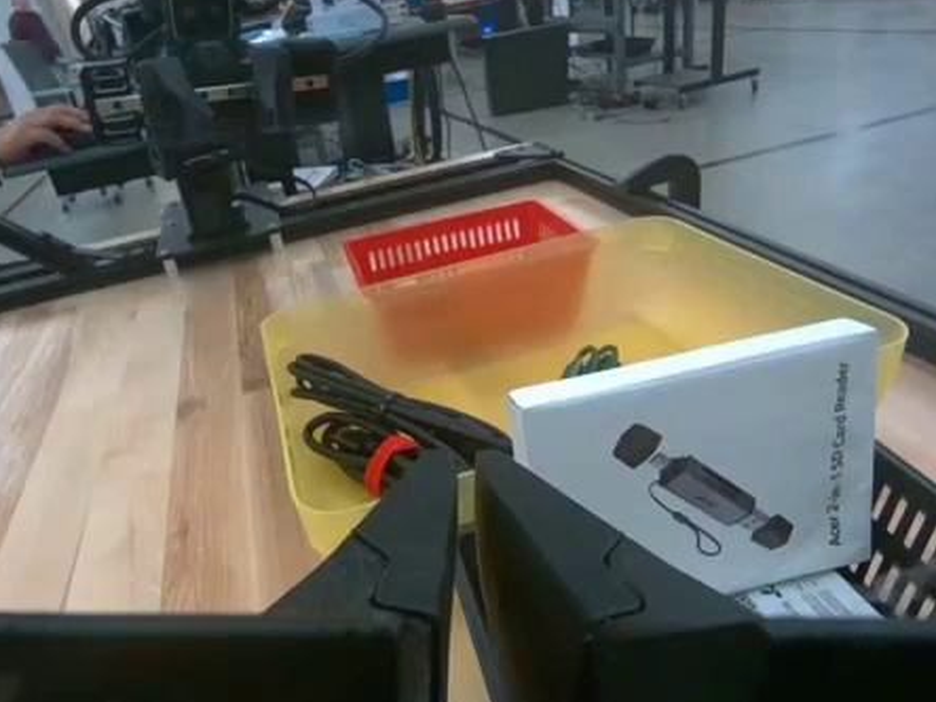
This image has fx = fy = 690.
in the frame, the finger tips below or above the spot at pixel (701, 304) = Below.
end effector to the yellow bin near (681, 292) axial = 30.7 cm.
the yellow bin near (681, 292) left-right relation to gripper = Right.
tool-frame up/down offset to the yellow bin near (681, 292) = 5.4 cm down.
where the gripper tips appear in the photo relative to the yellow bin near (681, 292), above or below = Below.
